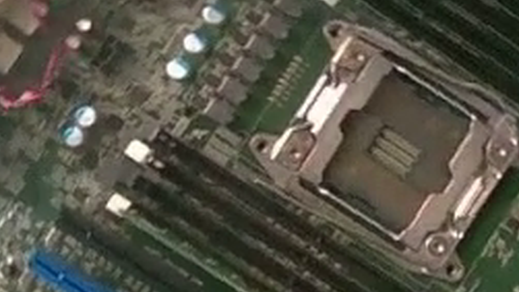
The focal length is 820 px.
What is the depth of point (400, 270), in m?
0.342
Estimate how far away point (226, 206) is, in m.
0.339
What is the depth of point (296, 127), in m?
0.336
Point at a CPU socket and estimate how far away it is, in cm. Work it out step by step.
Pixel: (398, 148)
Edges: (310, 93), (482, 205)
Size in pixels = sqrt((482 - 310)**2 + (205 - 93)**2) = 205 px
True size ~ 8.5 cm
Depth = focal length * true size / size in pixels = 820 * 8.5 / 205 = 34.0 cm
